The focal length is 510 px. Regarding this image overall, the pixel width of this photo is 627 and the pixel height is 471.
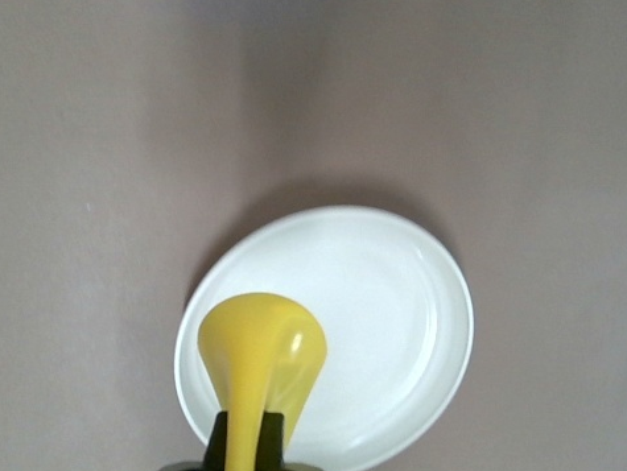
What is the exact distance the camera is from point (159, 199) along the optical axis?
29.2cm

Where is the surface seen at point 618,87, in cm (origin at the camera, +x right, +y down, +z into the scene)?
(19.5, -9.5, 34.1)

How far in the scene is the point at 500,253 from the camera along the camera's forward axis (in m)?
0.360

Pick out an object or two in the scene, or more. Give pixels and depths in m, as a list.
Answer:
- bottle (256, 355): 0.147 m

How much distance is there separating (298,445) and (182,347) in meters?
0.126

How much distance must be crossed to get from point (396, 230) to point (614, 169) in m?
0.168

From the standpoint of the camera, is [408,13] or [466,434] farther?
[466,434]

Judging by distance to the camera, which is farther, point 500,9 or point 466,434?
point 466,434

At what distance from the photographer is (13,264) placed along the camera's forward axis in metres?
0.283

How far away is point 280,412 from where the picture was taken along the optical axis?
14.8 cm

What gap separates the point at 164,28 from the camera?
26.5 centimetres

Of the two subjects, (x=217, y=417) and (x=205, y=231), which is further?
(x=205, y=231)

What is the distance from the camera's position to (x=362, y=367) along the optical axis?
14.07 inches

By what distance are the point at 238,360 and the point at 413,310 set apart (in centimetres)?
22.3

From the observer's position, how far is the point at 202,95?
0.916ft

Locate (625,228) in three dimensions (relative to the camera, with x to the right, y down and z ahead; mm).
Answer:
(224, -4, 379)

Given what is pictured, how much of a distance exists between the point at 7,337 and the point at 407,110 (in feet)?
0.905

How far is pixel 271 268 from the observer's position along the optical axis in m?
0.308
